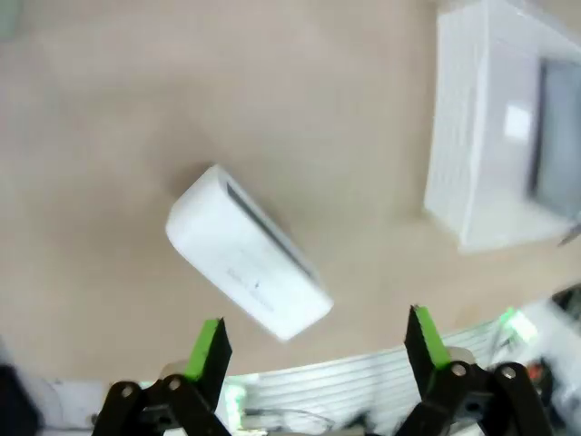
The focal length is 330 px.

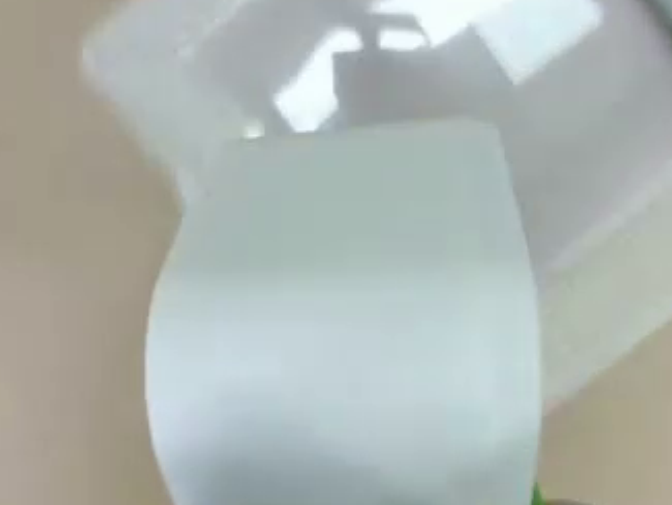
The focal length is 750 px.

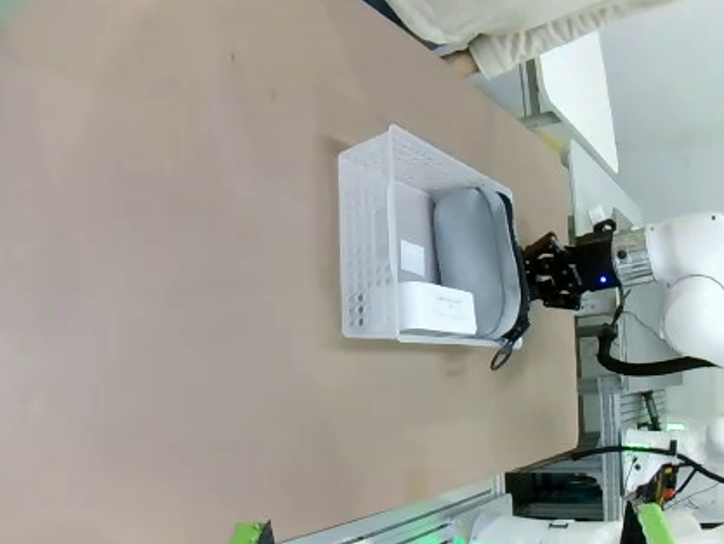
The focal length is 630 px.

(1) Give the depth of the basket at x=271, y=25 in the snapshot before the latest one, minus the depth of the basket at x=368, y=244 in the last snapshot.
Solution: -29.8 centimeters
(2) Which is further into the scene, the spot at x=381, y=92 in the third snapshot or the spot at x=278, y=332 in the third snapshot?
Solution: The spot at x=381, y=92 in the third snapshot
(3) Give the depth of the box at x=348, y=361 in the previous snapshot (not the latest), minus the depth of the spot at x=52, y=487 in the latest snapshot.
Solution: -28.6 centimeters
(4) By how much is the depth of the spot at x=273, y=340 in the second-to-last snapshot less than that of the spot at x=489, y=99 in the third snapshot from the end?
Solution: 21.4 centimeters
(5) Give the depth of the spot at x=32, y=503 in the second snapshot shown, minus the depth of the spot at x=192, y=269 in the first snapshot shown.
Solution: 11.0 centimeters
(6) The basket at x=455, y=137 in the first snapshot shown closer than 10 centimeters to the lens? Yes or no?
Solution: No
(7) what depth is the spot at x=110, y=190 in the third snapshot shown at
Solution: Approximately 43.8 centimeters
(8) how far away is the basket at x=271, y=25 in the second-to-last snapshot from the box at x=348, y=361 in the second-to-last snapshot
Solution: Approximately 26.4 centimeters
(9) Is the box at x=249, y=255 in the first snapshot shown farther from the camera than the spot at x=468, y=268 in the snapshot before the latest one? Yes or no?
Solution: Yes
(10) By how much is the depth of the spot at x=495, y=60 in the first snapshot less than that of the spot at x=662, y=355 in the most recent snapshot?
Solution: 207.8 centimeters
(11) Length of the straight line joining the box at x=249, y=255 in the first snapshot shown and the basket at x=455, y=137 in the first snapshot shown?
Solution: Approximately 20.3 centimeters
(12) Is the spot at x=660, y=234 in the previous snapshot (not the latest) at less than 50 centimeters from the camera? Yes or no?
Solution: Yes
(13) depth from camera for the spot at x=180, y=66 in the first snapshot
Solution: Approximately 22.1 centimeters
